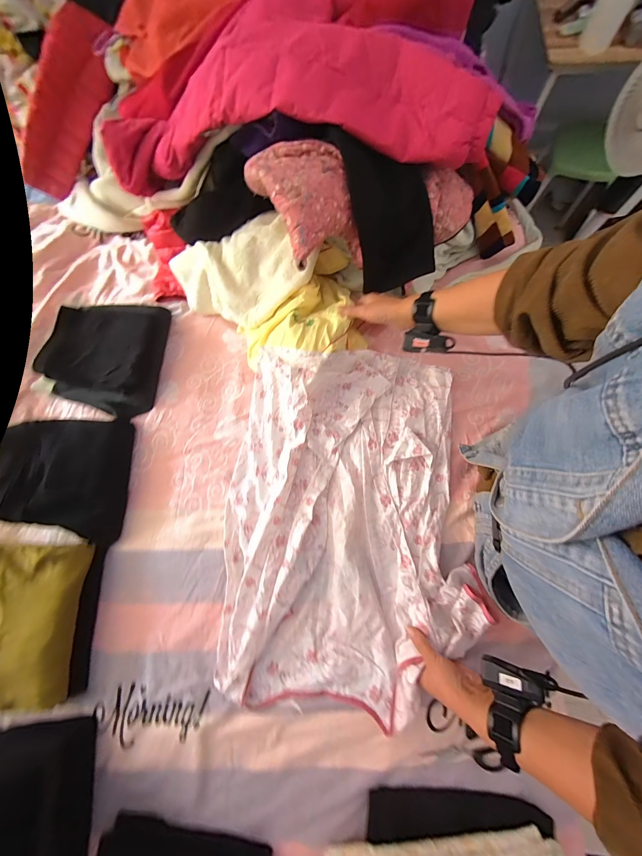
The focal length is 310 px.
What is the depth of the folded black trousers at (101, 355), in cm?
66.5
